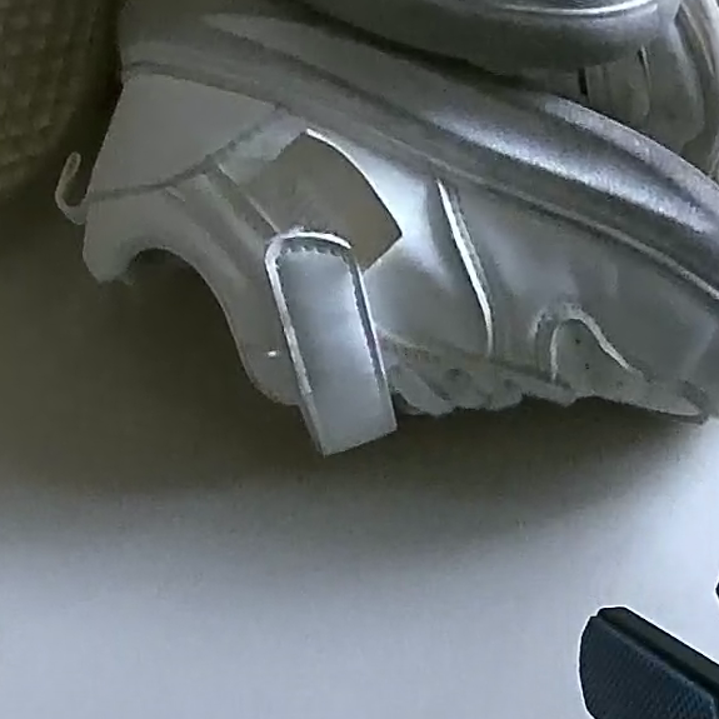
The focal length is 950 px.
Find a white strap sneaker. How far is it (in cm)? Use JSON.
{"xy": [413, 234], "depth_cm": 22.0}
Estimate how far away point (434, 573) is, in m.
0.278
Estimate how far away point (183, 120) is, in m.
0.236
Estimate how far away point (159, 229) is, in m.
0.241
